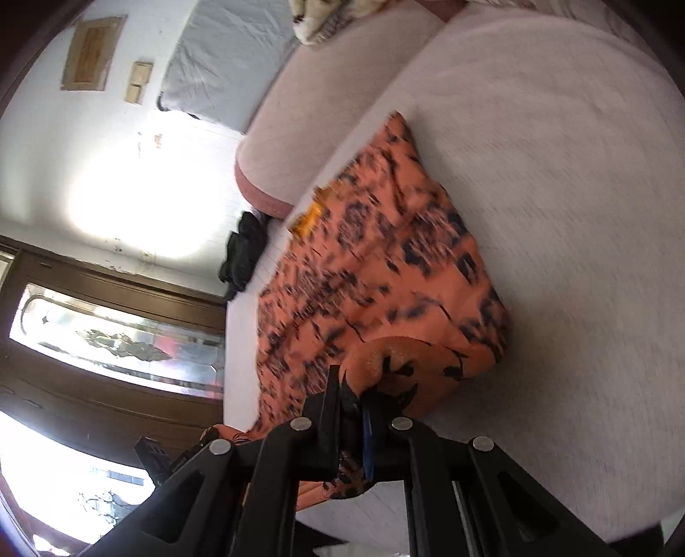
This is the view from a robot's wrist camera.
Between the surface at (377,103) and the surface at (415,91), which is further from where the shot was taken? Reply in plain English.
Measured from the camera, the farther of the surface at (415,91) and the surface at (377,103) is the surface at (377,103).
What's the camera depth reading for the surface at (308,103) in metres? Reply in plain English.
The surface at (308,103) has a depth from the camera of 0.48 metres.
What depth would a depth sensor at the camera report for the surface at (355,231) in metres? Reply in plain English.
The depth at the surface at (355,231) is 0.33 metres.
